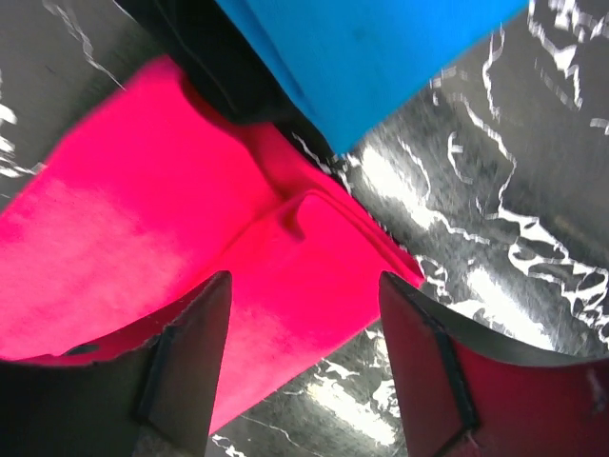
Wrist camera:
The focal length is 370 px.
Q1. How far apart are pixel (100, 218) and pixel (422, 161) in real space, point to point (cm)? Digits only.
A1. 16.0

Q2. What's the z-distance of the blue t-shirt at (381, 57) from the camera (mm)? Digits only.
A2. 100

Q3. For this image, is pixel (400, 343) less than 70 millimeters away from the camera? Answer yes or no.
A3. no

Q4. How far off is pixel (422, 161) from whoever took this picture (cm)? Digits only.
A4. 18.0

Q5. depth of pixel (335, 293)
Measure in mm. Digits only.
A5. 198

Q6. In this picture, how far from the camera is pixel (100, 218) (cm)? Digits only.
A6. 18.3

